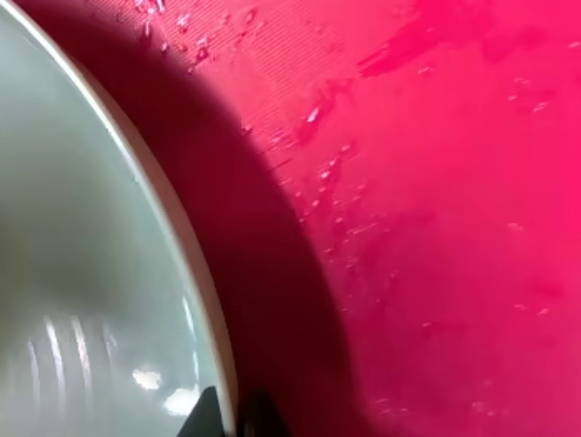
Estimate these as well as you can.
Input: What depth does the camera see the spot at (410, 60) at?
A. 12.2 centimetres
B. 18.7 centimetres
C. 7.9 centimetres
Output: C.
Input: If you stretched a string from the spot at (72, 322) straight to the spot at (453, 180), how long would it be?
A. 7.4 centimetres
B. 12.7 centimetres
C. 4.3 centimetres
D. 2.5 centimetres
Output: A.
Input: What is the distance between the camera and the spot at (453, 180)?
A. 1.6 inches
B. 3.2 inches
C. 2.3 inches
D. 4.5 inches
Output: B.
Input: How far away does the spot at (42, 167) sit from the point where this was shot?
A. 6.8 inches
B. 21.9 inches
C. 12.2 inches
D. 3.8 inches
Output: D.
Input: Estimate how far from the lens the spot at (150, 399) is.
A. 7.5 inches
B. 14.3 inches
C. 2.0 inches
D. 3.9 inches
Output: D.
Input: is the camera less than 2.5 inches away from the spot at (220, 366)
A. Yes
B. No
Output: B.
